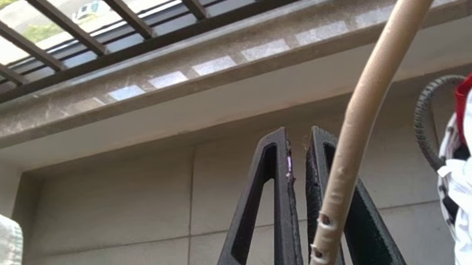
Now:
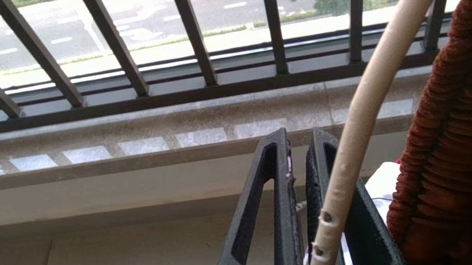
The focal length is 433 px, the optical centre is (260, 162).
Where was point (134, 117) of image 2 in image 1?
[255, 22]
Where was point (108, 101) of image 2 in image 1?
[228, 9]
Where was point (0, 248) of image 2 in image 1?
[153, 161]
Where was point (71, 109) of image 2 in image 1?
[196, 22]
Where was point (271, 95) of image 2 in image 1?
out of view
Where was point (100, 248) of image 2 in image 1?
[237, 154]
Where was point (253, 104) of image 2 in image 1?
out of view
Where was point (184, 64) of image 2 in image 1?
out of view
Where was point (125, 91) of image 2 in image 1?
out of view
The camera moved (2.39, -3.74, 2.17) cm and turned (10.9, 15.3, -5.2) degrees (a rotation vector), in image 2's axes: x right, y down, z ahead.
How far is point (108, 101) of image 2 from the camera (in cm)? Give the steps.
Same point in image 1: (228, 9)
Lens distortion: small
Without the rotation = (228, 9) rotated by (-10.9, -15.3, 5.2) degrees = (122, 84)
Parallax in y = 84 - 101 = -17 px
Pixels from centre = 84 - 162 = -78 px
Depth = (focal length × move down - pixels from centre × move ahead) / parallax = (433 × (-3.74) - (-78) × 2.17) / (-17) = (-1619.42 - (-169.26)) / (-17) = -1450.16 / (-17) = 85.3 cm
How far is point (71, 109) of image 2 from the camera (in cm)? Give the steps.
Same point in image 1: (196, 22)
Lens distortion: small
Without the rotation = (196, 22) rotated by (-10.9, -15.3, 5.2) degrees = (86, 92)
Parallax in y = 92 - 109 = -17 px
Pixels from centre = 92 - 162 = -70 px
Depth = (focal length × move down - pixels from centre × move ahead) / parallax = (433 × (-3.74) - (-70) × 2.17) / (-17) = (-1619.42 - (-151.9)) / (-17) = -1467.52 / (-17) = 86.3 cm
